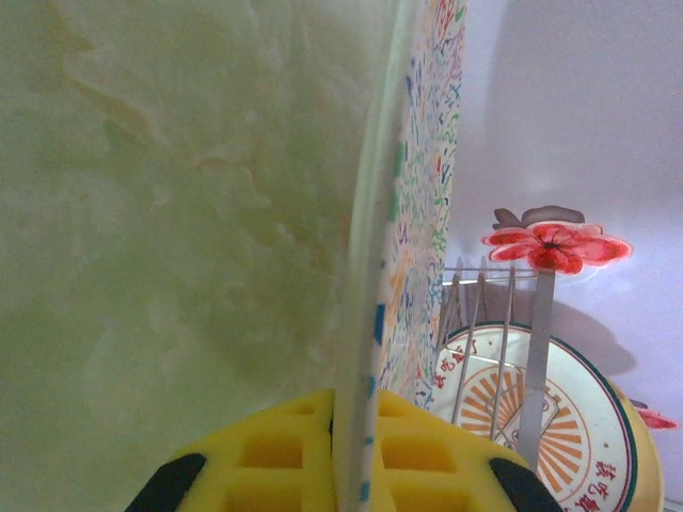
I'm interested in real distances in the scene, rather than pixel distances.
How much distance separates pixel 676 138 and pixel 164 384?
33.9 cm

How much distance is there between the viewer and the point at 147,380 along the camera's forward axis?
0.418 ft

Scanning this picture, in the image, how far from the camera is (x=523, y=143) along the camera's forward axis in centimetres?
31.9

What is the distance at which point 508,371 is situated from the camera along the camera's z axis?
0.381m

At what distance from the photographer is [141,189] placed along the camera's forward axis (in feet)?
0.391

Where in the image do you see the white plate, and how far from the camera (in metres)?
[582, 428], 0.352 metres

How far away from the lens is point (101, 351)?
113 mm

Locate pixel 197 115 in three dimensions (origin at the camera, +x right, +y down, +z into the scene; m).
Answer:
(-0.047, -0.045, 0.135)

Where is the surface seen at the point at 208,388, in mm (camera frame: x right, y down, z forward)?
(-48, 48, 151)

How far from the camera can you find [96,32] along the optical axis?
0.103 metres

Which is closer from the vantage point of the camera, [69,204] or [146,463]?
[69,204]

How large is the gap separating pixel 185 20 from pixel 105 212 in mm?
64

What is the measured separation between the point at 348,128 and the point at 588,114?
178mm

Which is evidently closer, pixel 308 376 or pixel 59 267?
pixel 59 267

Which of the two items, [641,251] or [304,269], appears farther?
[641,251]

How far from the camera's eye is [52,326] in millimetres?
100

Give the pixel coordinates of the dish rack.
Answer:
(539,341)

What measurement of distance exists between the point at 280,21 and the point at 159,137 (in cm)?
8.1

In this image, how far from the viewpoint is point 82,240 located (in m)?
0.105
